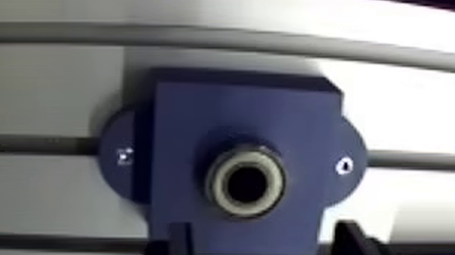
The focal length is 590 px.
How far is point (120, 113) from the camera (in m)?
0.241
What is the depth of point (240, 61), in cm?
23.9
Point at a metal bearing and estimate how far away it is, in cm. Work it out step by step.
Position in the image: (244, 179)
Edge pixels: (207, 181), (285, 181)
Apparent size = 285 − 207 = 78 px
Physical size ≈ 3.2 cm
Depth = focal length × physical size ÷ apparent size = 590 × 3.2 ÷ 78 = 24.2 cm
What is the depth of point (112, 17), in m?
0.229
